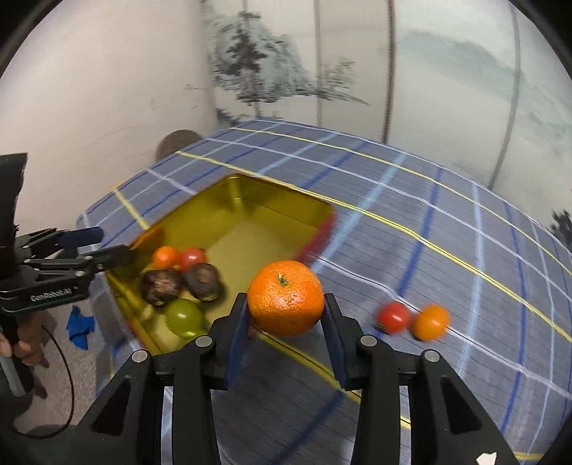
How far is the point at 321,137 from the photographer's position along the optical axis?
54.5 centimetres

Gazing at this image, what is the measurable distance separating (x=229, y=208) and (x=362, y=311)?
0.239m

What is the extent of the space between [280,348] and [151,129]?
1758 millimetres

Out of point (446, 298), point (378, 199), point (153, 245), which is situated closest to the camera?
point (446, 298)

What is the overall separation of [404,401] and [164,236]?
12.79 inches

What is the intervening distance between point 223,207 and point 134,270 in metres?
0.163

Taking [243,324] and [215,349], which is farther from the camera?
[243,324]

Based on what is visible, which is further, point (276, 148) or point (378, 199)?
point (276, 148)

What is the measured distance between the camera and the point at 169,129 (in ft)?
4.571

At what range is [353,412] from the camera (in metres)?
0.134

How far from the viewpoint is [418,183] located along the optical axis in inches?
14.42

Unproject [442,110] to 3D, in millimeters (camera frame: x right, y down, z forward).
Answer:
(573, -480, 532)

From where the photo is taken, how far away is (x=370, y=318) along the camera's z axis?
0.628 feet

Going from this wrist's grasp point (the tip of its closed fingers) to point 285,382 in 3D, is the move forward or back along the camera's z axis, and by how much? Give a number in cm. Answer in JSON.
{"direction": "forward", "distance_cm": 2.6}

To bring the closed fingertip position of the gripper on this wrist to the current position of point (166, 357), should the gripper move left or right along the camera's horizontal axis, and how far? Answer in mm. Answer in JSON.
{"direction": "left", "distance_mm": 47}

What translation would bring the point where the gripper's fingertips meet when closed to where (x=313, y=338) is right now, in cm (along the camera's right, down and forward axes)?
(2.5, 4.9, 5.3)

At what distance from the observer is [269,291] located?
99mm

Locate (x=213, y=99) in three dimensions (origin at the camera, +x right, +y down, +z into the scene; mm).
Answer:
(-604, -1223, 1514)

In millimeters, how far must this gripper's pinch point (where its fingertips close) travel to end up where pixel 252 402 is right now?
99

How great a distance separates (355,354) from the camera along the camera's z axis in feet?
0.231

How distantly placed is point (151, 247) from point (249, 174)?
0.776ft

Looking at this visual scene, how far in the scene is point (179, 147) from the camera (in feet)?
4.781

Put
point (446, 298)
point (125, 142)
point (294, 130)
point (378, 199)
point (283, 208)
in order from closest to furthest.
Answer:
1. point (446, 298)
2. point (283, 208)
3. point (378, 199)
4. point (294, 130)
5. point (125, 142)

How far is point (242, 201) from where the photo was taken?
336 mm

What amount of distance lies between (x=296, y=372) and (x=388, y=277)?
143 millimetres

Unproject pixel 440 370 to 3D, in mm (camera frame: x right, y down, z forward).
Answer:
(55, 45, 52)

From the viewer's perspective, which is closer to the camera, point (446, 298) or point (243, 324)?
point (243, 324)
